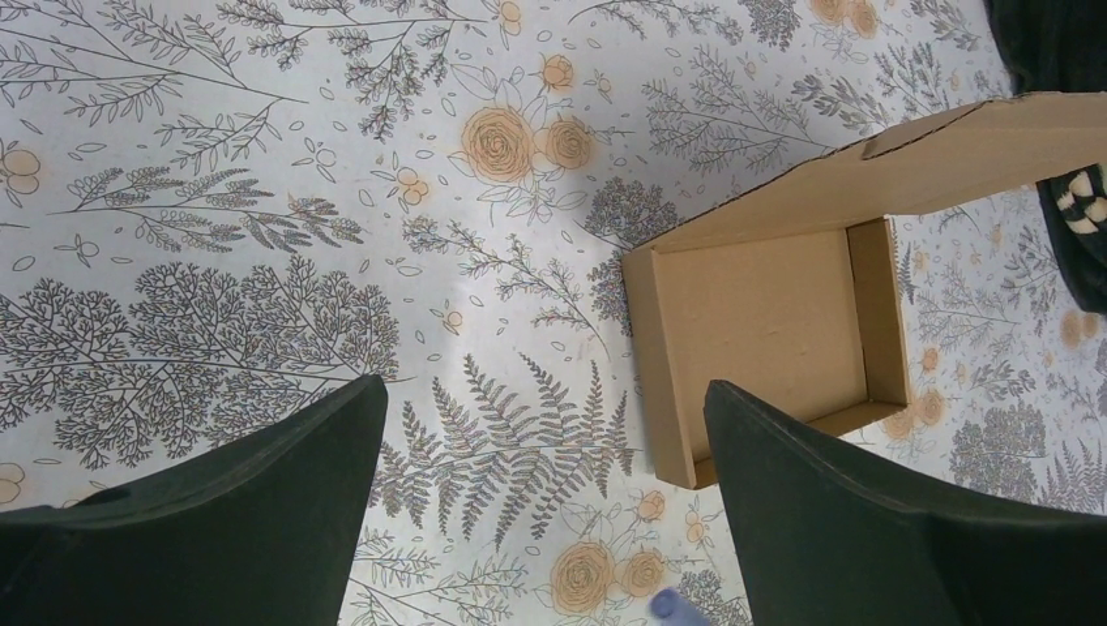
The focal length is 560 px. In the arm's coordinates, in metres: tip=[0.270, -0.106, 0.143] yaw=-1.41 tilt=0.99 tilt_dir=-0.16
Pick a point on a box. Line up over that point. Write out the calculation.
Box: pixel (763, 296)
Going straight down, the gripper lands at: (427, 368)
Offset right in the image ≈ 0.219 m
Offset up in the image ≈ 0.044 m
Image right, in the arm's axes = (cos(yaw), sin(yaw)) = (cos(-1.41), sin(-1.41)) = (0.160, -0.987)
Image up, in the arm's axes = (-sin(yaw), cos(yaw)) = (0.987, 0.160)
Move = offset right * image right + offset up * image up = 0.219 * (0.160, -0.987) + 0.044 * (0.987, 0.160) = (0.078, -0.209) m
Target = tip + move = (0.270, -0.106) + (0.078, -0.209) = (0.348, -0.315) m
Distance to move = sqrt(0.078^2 + (-0.209)^2) = 0.223 m
Lined up already (within 0.02 m)? 0.223 >= 0.02, so no
